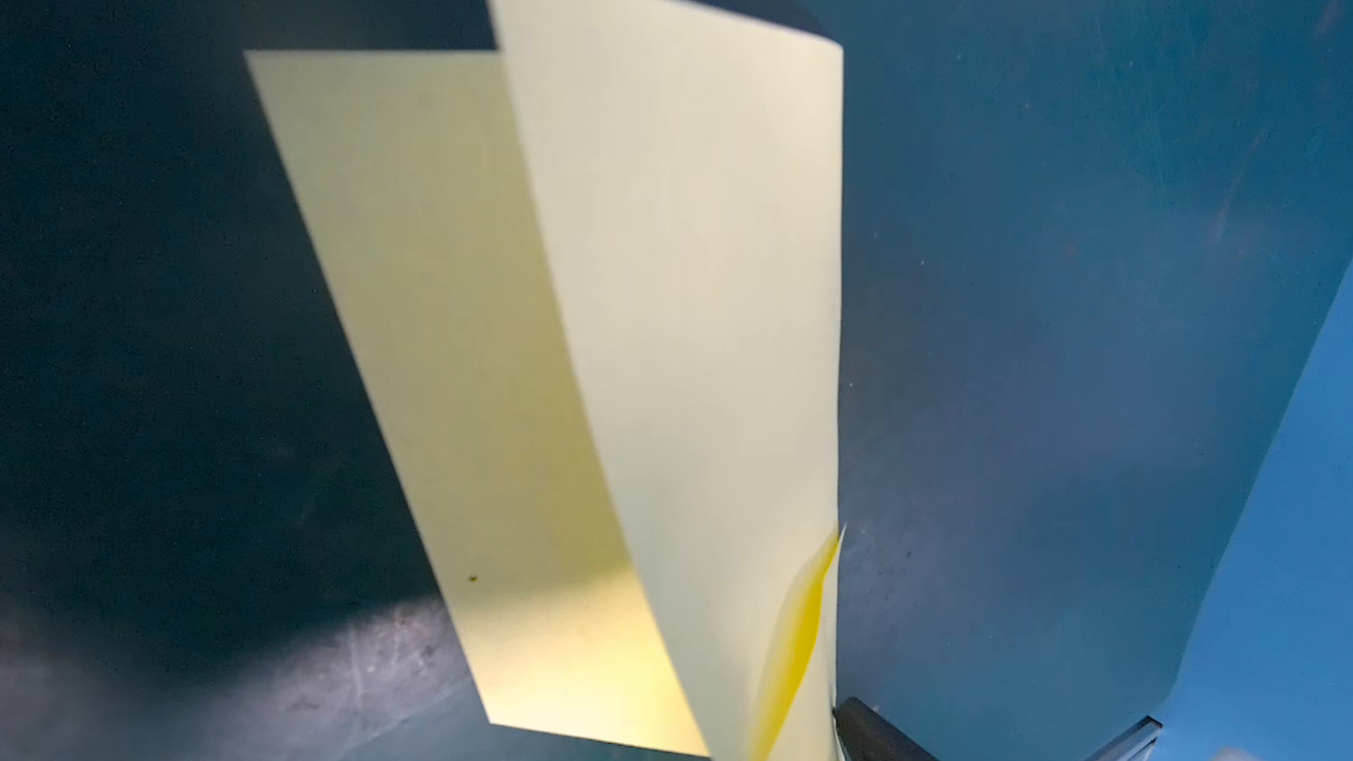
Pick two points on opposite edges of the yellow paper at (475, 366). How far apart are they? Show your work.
Real span ≈ 12.6 cm
Opposite edges: (371, 54), (599, 739)
Span in pixels = √((599 - 371)² + (739 - 54)²) = 722 px
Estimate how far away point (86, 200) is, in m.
0.071
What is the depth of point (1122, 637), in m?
0.393
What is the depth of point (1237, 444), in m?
0.399
